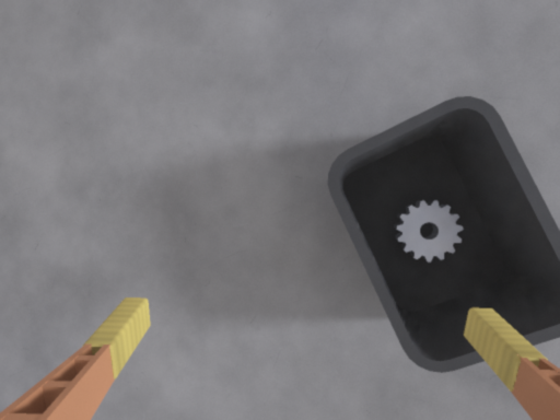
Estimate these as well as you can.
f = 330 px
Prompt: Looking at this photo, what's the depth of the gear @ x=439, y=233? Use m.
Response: 0.194

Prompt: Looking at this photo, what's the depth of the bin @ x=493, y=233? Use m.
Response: 0.192

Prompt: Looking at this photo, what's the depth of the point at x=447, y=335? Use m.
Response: 0.166

